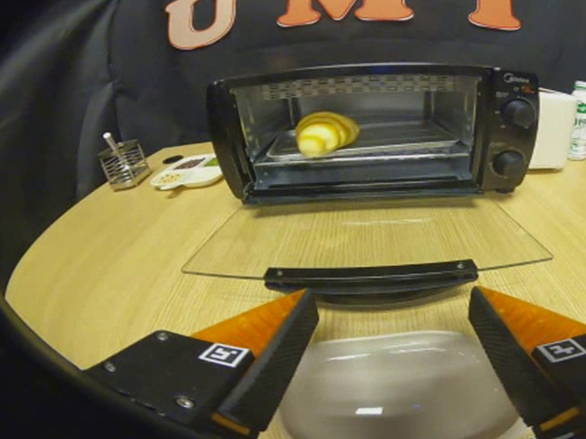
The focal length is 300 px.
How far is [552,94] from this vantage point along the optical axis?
0.269 meters

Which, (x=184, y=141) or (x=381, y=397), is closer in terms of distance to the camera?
(x=381, y=397)

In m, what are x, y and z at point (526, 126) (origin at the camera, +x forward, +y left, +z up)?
(0.224, -0.239, 0.113)

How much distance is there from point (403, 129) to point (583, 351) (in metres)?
0.422

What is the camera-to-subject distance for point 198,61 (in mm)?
768

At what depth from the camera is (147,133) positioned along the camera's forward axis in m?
0.984

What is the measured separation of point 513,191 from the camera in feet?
0.984

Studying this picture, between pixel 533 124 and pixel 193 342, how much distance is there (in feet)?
1.169

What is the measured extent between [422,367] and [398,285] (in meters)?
0.066

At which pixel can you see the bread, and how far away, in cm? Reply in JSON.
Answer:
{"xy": [326, 133], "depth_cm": 31.4}

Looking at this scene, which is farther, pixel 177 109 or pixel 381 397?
pixel 177 109

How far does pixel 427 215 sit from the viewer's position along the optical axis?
29.8 centimetres

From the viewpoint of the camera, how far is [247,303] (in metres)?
0.236

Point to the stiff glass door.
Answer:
(366, 241)

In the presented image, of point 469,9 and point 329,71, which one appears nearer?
point 329,71

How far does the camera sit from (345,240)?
0.289m

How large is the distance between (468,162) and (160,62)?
39.10 inches

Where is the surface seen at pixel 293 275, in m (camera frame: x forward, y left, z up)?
(0.204, 0.002, -0.044)

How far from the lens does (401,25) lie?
56.7cm
